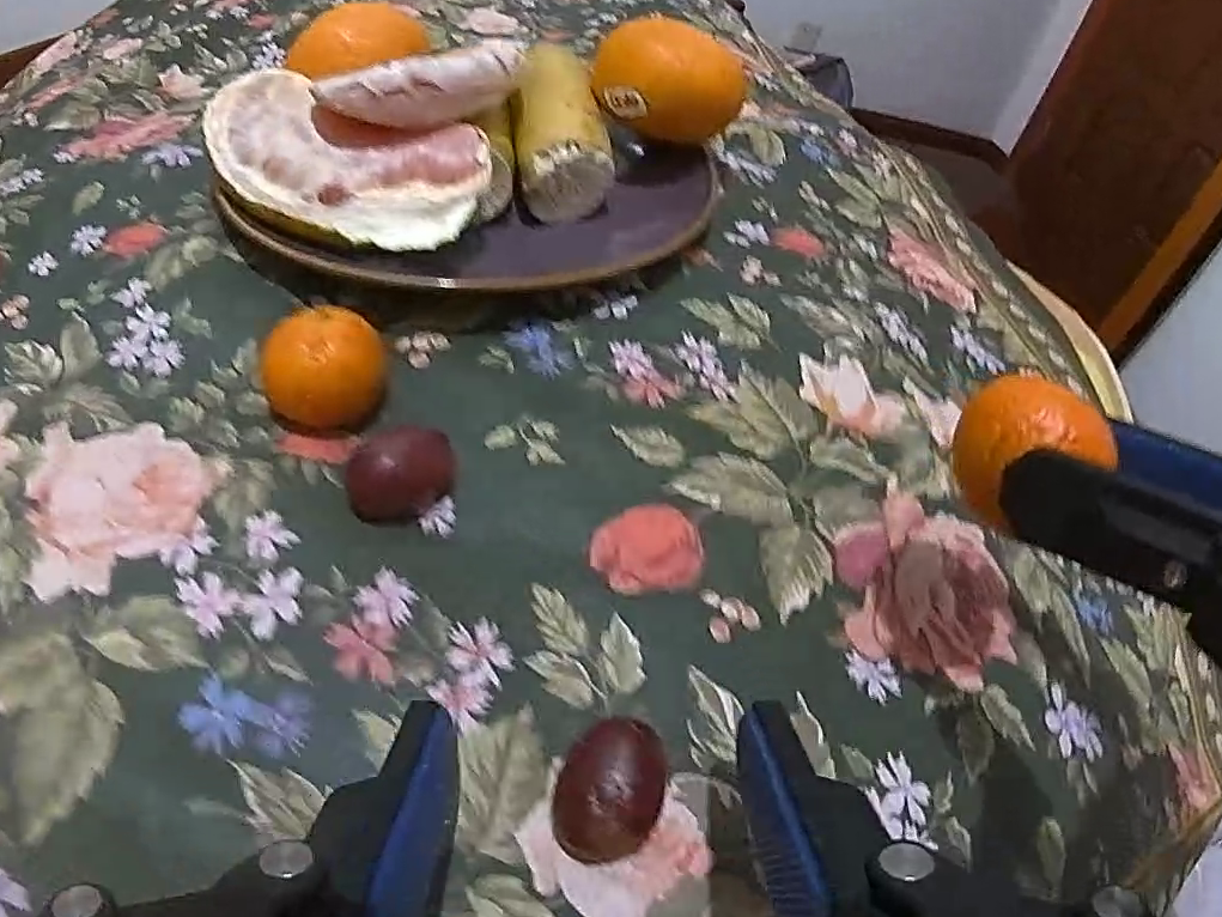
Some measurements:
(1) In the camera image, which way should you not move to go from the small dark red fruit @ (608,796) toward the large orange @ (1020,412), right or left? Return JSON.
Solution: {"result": "left"}
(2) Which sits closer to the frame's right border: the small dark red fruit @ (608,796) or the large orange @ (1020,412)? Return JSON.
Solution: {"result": "the large orange"}
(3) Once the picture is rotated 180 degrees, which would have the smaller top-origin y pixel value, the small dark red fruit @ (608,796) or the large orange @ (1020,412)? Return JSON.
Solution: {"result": "the small dark red fruit"}
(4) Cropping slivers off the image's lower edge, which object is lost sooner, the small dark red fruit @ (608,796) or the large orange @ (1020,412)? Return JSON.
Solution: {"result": "the small dark red fruit"}
